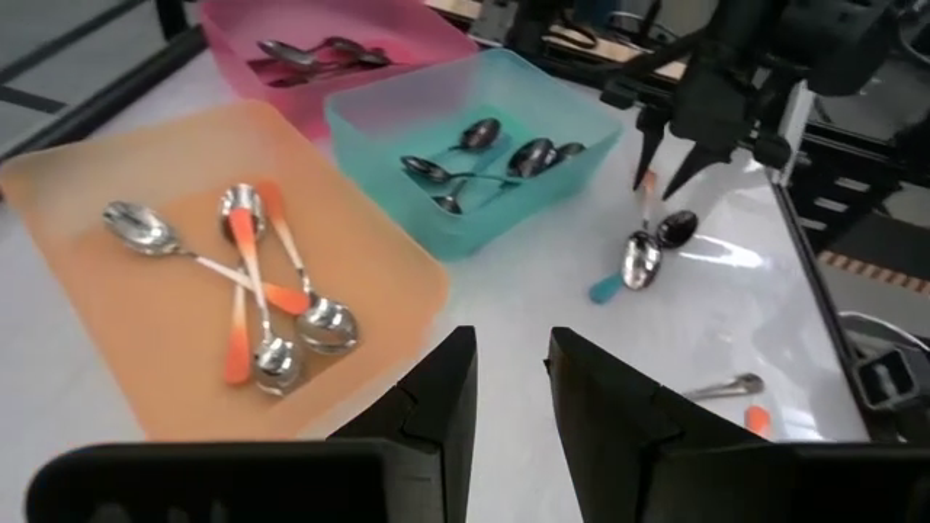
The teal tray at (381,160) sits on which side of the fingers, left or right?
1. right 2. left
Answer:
2
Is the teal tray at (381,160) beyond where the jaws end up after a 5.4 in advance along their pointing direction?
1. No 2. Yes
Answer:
2
